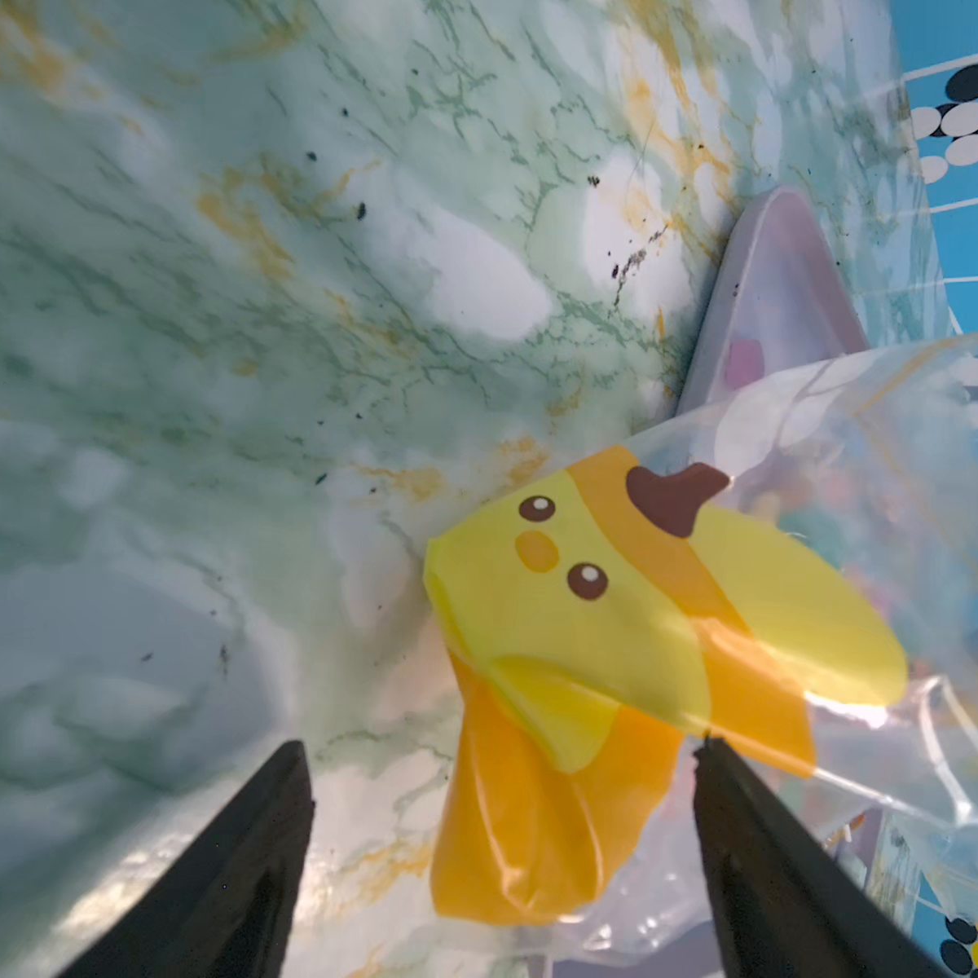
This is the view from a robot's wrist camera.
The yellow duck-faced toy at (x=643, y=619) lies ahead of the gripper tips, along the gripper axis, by two centimetres.
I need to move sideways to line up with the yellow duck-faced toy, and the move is three centimetres right.
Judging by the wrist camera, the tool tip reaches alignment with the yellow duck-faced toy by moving up.
